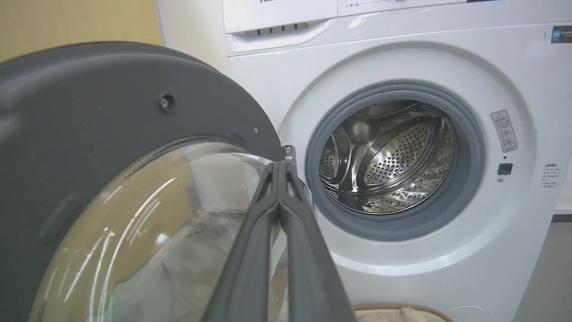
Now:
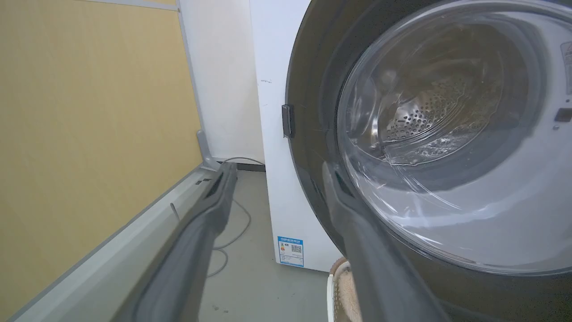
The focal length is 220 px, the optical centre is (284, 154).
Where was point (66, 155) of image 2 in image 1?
hidden
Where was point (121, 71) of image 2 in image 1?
hidden
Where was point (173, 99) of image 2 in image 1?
hidden
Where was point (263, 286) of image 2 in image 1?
out of view
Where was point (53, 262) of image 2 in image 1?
out of view
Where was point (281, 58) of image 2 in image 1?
hidden
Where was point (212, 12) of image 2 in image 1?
hidden
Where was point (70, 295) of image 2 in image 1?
out of view
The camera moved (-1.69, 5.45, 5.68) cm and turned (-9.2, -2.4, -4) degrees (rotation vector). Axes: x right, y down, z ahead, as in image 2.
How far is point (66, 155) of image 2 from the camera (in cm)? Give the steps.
In image 1: hidden, so can't triangulate
Depth ~ 57.6 cm
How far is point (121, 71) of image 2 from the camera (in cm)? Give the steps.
In image 1: hidden, so can't triangulate
Depth ~ 69.0 cm
